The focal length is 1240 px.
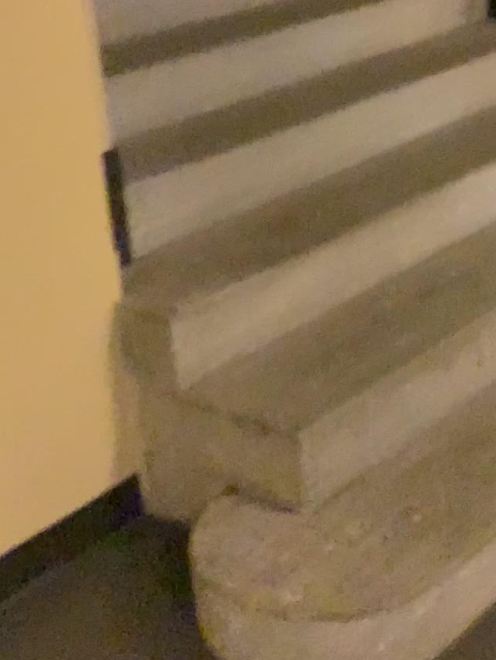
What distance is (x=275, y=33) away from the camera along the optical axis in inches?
136

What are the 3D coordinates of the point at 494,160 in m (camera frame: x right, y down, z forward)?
(0.65, -0.44, 3.21)

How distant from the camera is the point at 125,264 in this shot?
2521 millimetres

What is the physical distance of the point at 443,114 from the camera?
131 inches

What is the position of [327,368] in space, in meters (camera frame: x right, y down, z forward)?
(0.16, 0.07, 2.46)

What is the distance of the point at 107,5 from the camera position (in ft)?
10.9

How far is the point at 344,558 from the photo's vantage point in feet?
6.97

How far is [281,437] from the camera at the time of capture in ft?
7.46

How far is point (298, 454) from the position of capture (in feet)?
7.41

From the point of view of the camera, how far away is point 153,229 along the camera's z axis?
8.70 ft

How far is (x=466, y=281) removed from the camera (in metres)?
2.79
